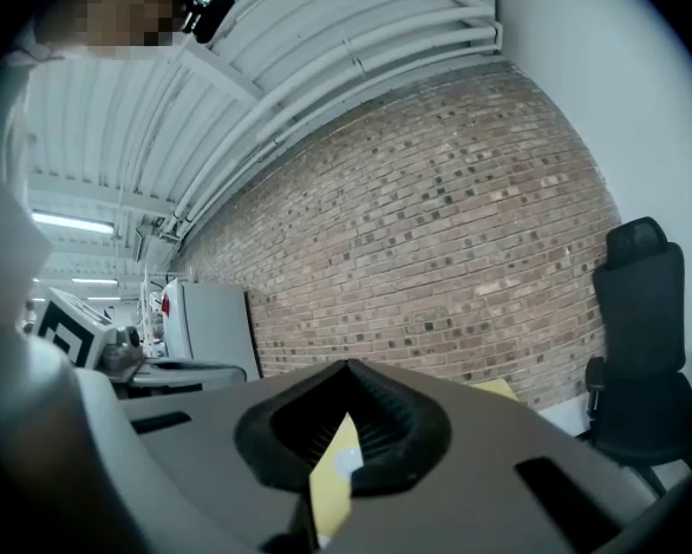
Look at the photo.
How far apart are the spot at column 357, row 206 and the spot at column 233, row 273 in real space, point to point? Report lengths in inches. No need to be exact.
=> 54
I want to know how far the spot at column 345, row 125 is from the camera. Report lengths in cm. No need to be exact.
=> 108
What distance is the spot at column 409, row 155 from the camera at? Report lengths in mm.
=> 884
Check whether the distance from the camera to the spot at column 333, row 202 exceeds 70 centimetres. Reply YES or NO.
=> YES.
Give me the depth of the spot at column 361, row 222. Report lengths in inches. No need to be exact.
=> 40
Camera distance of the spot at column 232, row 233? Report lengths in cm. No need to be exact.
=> 166
